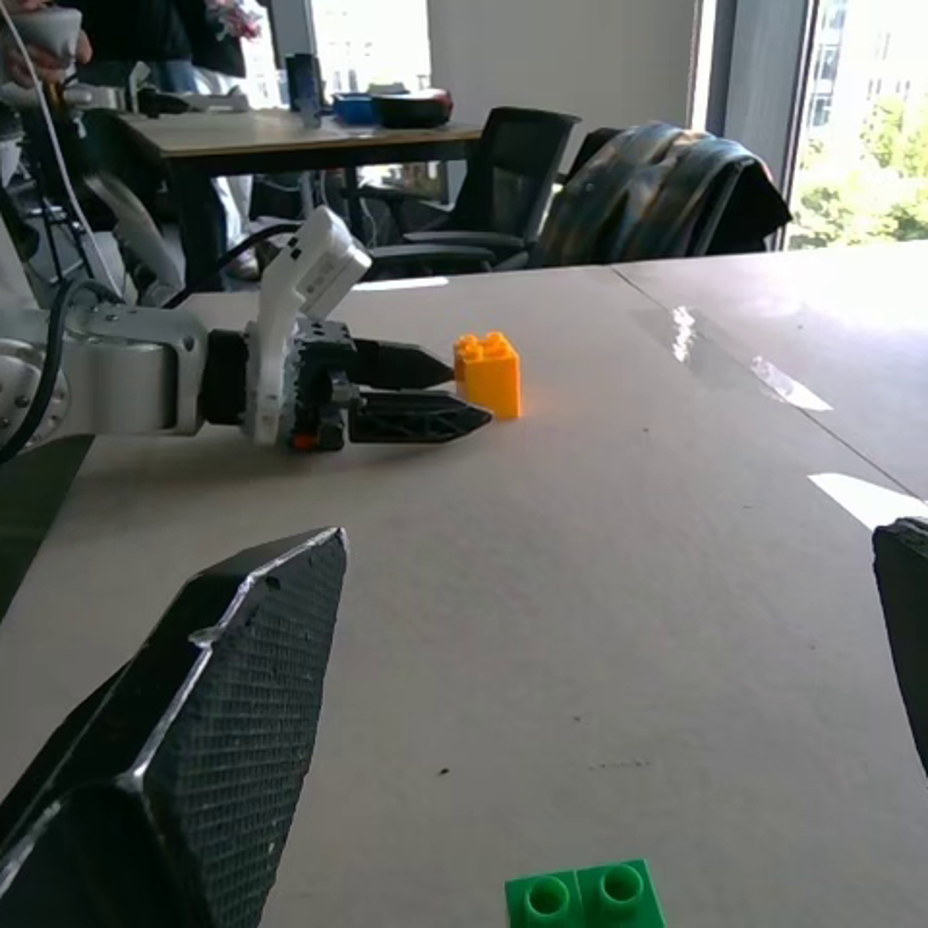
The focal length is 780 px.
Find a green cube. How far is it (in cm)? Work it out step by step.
Location: (584, 898)
Edge pixels: (505, 893), (656, 893)
Apparent span = 656 - 505 = 151 px
True span ~ 3.1 cm
Distance = focal length * true span / apparent span = 780 * 3.1 / 151 = 16.0 cm
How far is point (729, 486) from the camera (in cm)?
38.7
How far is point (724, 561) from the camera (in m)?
0.33
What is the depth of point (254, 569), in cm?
7.9
